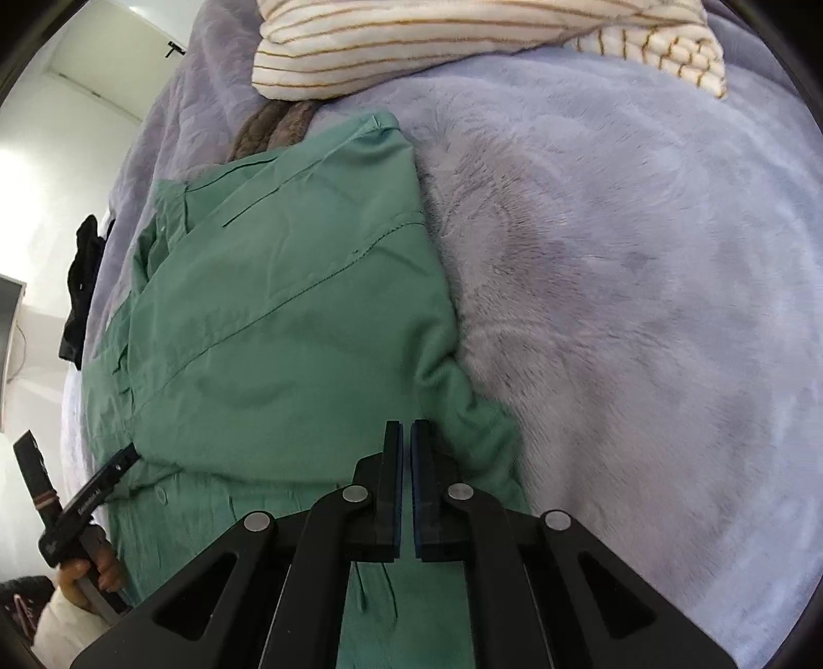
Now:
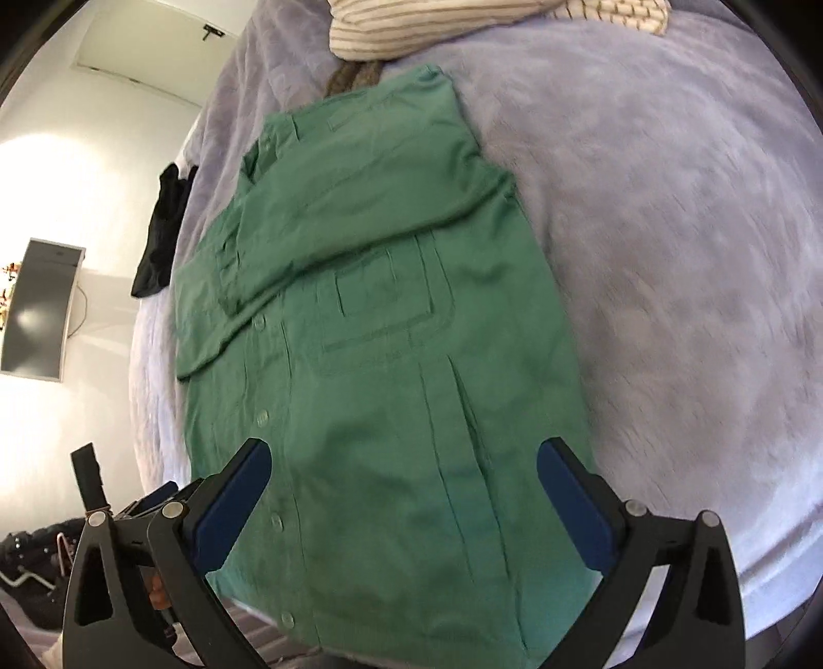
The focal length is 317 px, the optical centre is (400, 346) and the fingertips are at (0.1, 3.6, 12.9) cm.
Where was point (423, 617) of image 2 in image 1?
out of view
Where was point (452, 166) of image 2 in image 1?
[409, 368]
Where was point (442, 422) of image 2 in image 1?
out of view
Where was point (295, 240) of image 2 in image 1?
[175, 422]
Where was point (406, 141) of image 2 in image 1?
[323, 281]
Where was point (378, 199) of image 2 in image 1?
[279, 394]
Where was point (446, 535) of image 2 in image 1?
out of view
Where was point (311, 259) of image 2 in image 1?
[194, 468]
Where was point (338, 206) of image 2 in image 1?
[220, 386]
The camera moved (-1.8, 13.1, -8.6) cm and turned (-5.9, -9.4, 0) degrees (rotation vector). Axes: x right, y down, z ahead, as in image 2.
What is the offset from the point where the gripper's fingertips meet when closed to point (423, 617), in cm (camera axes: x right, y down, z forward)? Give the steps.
In image 1: out of view, so can't triangulate
Estimated depth ~ 16.2 cm
Right of the camera ~ 1.6 cm
Down from the camera ~ 19.2 cm
From the fingertips = (right, down, depth) - fingertips = (1.6, 19.2, 16.2) - (0.1, 3.6, 12.9) = (1.5, 15.6, 3.3) cm
Between the fingers? no
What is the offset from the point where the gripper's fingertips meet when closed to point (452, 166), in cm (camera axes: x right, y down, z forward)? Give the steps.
In image 1: (409, 368)
Lens distortion: too large to triangulate
Estimated depth ~ 20.9 cm
Right of the camera ~ 3.9 cm
Down from the camera ~ -13.6 cm
From the fingertips = (right, down, depth) - fingertips = (3.9, -13.6, 20.9) - (0.1, 3.6, 12.9) = (3.8, -17.2, 8.0) cm
Between the fingers? no
